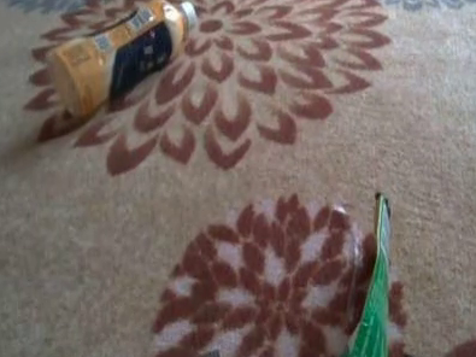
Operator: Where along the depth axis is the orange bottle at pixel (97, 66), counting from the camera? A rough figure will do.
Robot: About 48 cm from the camera.
